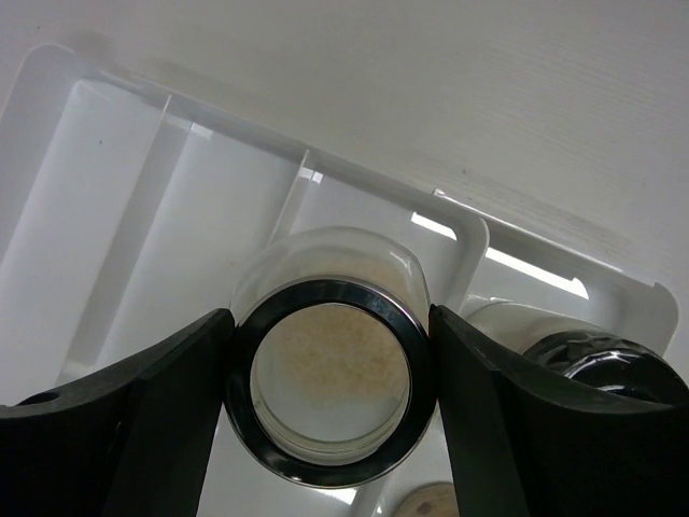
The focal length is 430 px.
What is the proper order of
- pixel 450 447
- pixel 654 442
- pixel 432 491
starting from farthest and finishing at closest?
1. pixel 432 491
2. pixel 450 447
3. pixel 654 442

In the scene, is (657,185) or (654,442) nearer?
(654,442)

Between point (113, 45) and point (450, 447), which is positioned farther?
point (113, 45)

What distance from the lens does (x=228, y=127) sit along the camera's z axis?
0.244 metres

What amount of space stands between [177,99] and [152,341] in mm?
140

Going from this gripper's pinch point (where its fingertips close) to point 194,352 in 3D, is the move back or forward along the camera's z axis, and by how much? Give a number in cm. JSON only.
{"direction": "back", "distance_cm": 3.8}

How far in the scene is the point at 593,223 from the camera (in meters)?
0.249

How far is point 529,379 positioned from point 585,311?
192 mm

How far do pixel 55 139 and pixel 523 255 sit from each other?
0.945 ft

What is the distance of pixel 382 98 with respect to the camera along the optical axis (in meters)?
0.253

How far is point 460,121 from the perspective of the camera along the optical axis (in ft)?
0.826

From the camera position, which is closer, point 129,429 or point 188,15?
point 129,429

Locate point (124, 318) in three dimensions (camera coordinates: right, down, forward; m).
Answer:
(-0.133, 0.034, 0.254)

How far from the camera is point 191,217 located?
0.831ft

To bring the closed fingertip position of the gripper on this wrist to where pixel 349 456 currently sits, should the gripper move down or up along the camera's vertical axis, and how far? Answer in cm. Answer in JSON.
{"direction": "down", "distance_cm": 4.3}

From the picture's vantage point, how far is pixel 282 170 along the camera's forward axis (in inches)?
9.90

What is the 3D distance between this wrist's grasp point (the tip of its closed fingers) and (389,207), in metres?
0.116

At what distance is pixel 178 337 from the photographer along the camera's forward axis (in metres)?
0.114

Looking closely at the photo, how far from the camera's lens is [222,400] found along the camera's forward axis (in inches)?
5.32

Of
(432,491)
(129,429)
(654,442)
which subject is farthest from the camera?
(432,491)

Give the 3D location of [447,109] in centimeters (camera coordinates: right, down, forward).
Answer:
(6.0, -9.1, 25.2)

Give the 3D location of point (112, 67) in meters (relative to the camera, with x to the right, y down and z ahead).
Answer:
(-0.140, -0.116, 0.251)

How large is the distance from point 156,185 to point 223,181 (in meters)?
0.040

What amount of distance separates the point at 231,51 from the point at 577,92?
20.9cm

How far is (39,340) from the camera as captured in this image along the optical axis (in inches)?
10.10

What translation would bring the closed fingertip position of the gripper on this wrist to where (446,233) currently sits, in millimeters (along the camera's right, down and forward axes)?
(63, -36, 98)

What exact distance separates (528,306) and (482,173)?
8.1 cm
